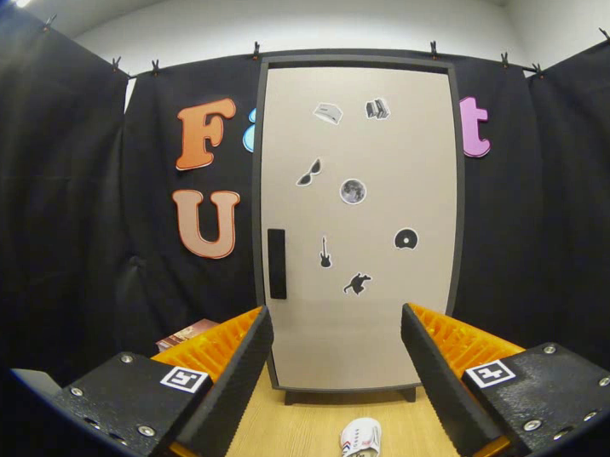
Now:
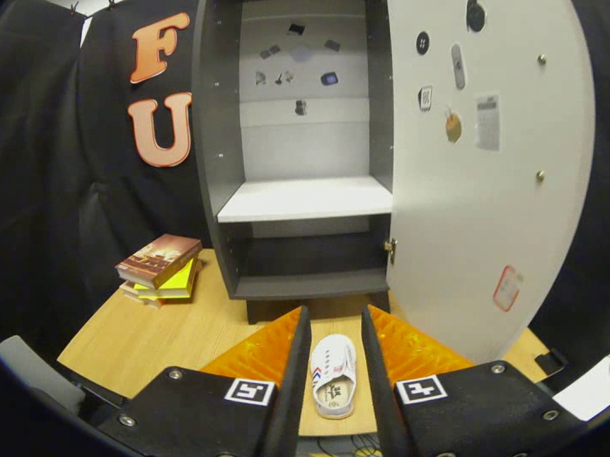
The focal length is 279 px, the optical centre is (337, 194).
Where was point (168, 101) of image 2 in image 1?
[214, 197]
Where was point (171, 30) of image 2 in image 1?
[217, 117]
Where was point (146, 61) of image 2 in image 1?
[193, 148]
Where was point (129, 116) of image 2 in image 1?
[173, 202]
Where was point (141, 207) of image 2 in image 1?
[181, 289]
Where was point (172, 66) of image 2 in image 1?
[218, 160]
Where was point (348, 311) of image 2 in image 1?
[380, 400]
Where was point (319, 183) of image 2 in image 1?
hidden
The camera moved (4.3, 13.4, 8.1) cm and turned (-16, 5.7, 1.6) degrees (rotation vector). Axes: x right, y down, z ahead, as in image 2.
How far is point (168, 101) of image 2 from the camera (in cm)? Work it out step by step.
In image 1: (214, 197)
Lens distortion: too large to triangulate
Estimated depth ≈ 84.2 cm
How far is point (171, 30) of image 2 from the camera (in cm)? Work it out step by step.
In image 1: (217, 117)
Lens distortion: too large to triangulate
Estimated depth ≈ 76.0 cm
